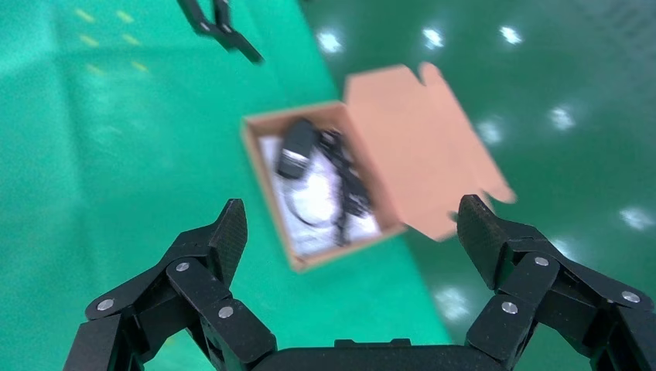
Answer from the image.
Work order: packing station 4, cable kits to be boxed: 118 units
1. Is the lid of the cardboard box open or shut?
Open
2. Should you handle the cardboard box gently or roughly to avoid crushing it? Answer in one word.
Gently
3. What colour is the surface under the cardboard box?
Green
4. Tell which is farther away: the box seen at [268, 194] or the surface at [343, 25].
the surface at [343, 25]
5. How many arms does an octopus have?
An octopus has eight arms.
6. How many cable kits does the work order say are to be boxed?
118 units
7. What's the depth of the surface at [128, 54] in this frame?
approx. 55.1 cm
